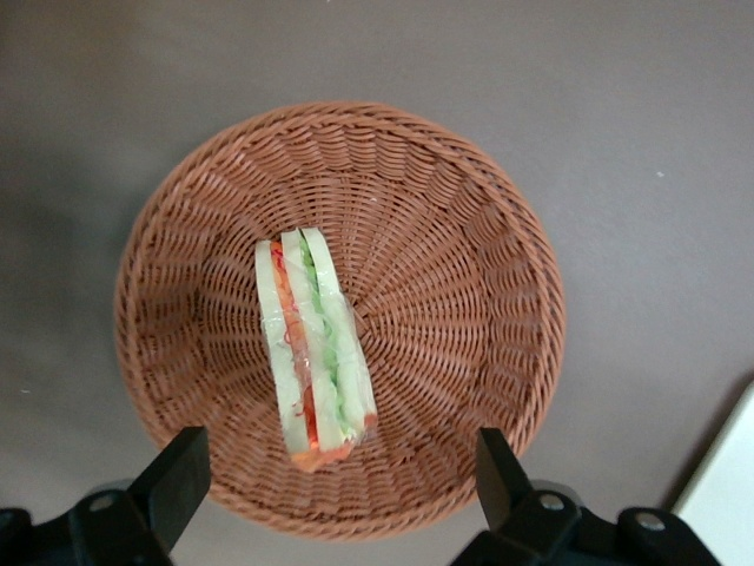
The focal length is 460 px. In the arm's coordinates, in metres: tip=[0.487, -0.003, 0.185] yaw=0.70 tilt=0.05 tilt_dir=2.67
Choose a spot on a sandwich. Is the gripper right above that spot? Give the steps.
Sandwich: at (310, 354)
Where the gripper would land: (361, 359)
Error right in the picture ≈ -0.029 m
Error up in the picture ≈ 0.005 m
Picture right, in the arm's axes = (cos(yaw), sin(yaw)) = (cos(0.70), sin(0.70)) = (0.765, 0.644)
Picture up, in the arm's axes = (-sin(yaw), cos(yaw)) = (-0.644, 0.765)
Move = error right × picture right + error up × picture up = -0.029 × (0.765, 0.644) + 0.005 × (-0.644, 0.765) = (-0.025, -0.015) m
Goal = tip + move = (0.487, -0.003) + (-0.025, -0.015) = (0.462, -0.018) m
Length of the move = √((-0.025)² + (-0.015)²) = 0.029 m
Lined up (within 0.02 m)? 0.029 ≥ 0.02, so no
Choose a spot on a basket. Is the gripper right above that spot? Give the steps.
Basket: at (471, 236)
Where the gripper would land: (361, 359)
Error right in the picture ≈ 0.076 m
Error up in the picture ≈ 0.068 m
Picture right, in the arm's axes = (cos(yaw), sin(yaw)) = (cos(0.70), sin(0.70)) = (0.765, 0.644)
Picture up, in the arm's axes = (-sin(yaw), cos(yaw)) = (-0.644, 0.765)
Move = error right × picture right + error up × picture up = 0.076 × (0.765, 0.644) + 0.068 × (-0.644, 0.765) = (0.014, 0.101) m
Goal = tip + move = (0.487, -0.003) + (0.014, 0.101) = (0.501, 0.098) m
Length of the move = √(0.014² + 0.101²) = 0.102 m
Lined up (within 0.02 m)? 0.102 ≥ 0.02, so no
